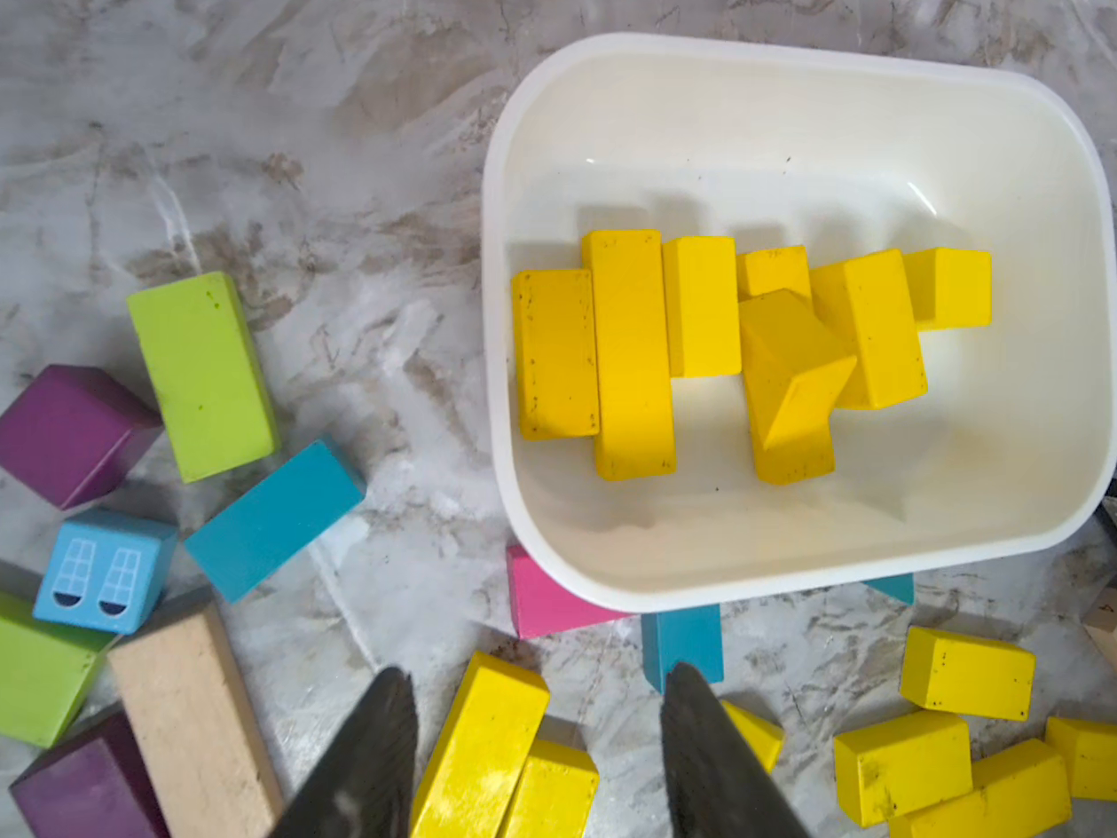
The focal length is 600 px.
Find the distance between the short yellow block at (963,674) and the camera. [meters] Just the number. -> 0.26
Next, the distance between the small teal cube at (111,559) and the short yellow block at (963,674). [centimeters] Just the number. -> 34
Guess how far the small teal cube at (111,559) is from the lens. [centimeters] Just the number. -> 18
